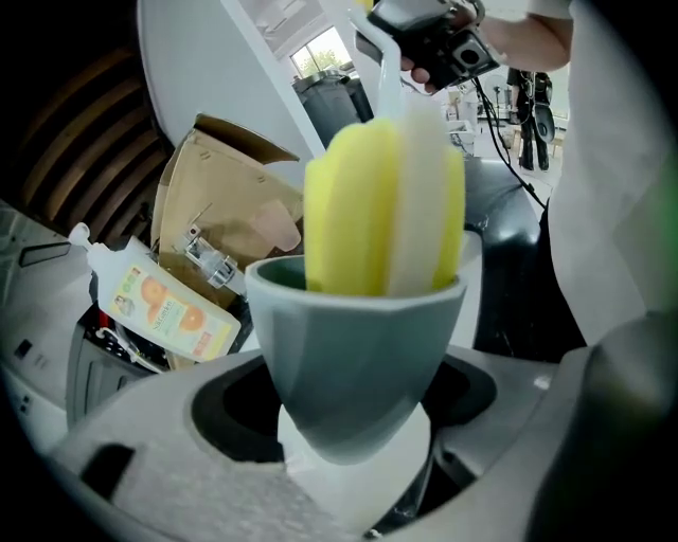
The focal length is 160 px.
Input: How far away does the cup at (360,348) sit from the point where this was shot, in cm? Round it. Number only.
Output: 4
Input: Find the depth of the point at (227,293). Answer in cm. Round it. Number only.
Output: 30
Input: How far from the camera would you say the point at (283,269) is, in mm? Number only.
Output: 95
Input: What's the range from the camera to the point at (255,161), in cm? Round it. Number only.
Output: 28
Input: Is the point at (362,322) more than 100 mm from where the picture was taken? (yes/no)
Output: no
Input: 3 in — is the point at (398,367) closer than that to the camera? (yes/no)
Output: yes
